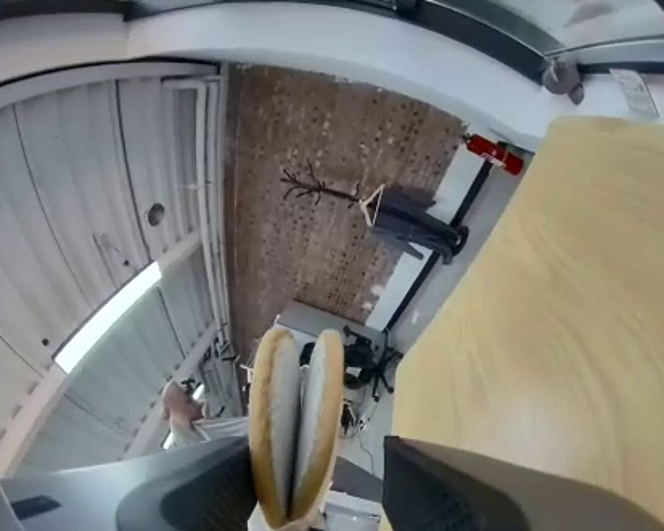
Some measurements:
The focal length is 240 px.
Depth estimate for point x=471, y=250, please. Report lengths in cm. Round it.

192 cm.

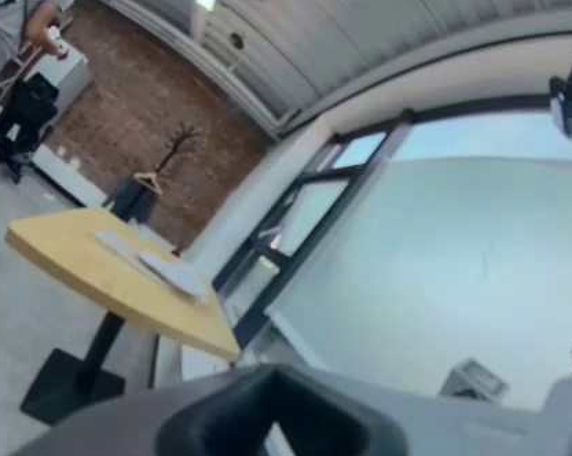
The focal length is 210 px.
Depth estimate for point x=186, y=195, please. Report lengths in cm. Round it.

273 cm.

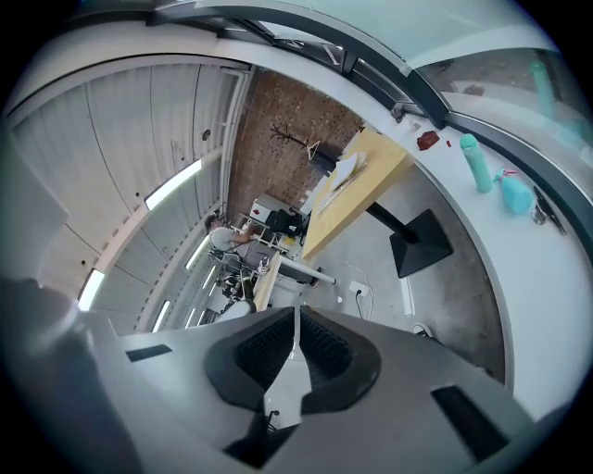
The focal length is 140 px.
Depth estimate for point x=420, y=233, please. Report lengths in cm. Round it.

80 cm.

